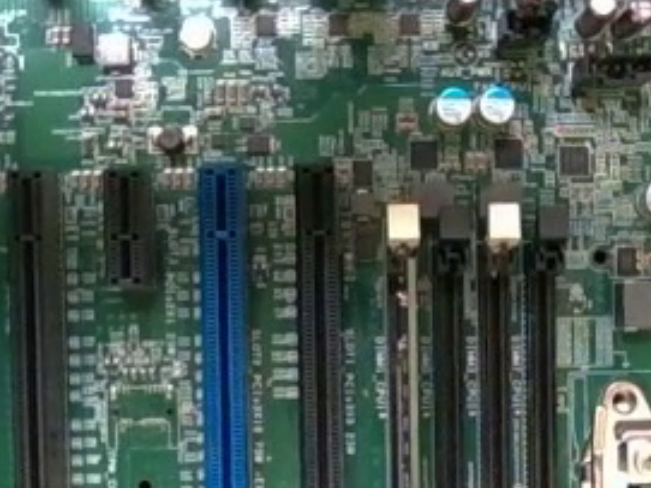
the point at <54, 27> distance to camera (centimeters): 22
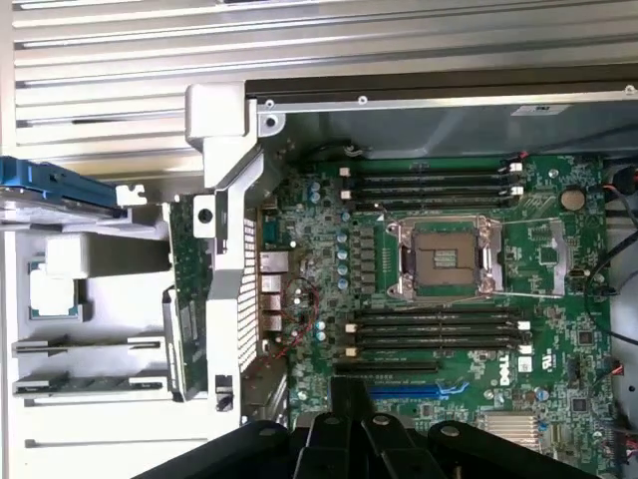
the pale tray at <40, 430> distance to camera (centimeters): 39
